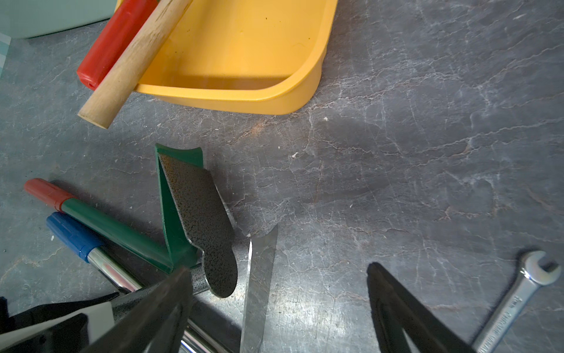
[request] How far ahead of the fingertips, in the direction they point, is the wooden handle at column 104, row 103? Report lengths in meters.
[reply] In the pointing direction, the distance still to close between the jaws and the wooden handle at column 104, row 103 is 0.120 meters.
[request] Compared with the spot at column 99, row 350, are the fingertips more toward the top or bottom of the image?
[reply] The fingertips are closer to the top edge than the spot at column 99, row 350.
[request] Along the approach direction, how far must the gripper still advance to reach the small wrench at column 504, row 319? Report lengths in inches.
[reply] Only counting the approach direction, the small wrench at column 504, row 319 is forward of the fingertip plane by 0.9 inches.
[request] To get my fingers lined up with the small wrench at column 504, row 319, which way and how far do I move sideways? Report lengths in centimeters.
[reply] The lateral move that lines the hand up with the small wrench at column 504, row 319 is 16.5 centimeters right.
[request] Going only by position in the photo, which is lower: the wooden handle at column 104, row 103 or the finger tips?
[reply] In the photo, the finger tips appear lower than the wooden handle at column 104, row 103.
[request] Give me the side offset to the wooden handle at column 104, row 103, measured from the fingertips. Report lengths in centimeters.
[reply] The off-center distance of the wooden handle at column 104, row 103 from the gripper centerline is 15.7 centimeters left.
